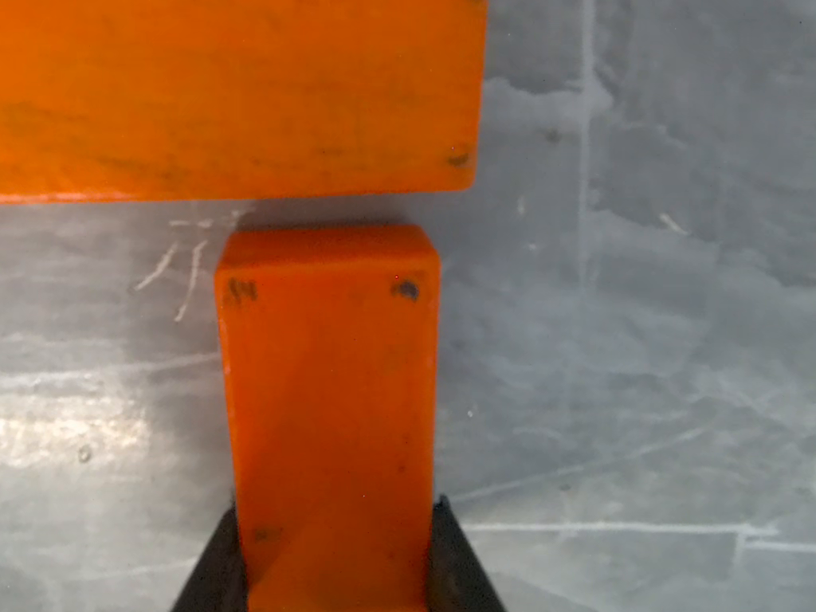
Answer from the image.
**Question:** Please report the up or down distance, in the wrist camera image, between the gripper's pointing line and the orange block at pixel (55, 61). (in m)
**Answer:** Up 0.077 metres

**Question:** To grab the orange block at pixel (55, 61), do I steer left or right?
**Answer:** Left

